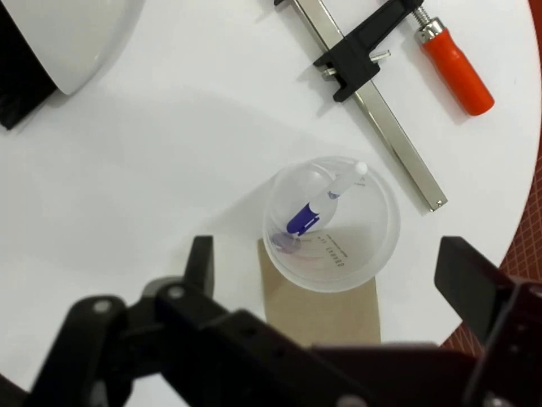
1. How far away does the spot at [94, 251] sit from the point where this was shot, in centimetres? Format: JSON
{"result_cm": 37.5}
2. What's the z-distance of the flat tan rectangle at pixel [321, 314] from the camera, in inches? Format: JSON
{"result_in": 16.0}
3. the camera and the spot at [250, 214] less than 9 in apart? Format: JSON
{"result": false}
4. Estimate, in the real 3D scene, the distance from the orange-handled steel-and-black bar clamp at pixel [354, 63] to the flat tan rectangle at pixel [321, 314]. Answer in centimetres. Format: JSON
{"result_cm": 23.2}
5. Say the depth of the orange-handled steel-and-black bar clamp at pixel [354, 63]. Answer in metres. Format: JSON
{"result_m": 0.357}
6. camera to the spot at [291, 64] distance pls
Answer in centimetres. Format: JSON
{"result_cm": 36.9}
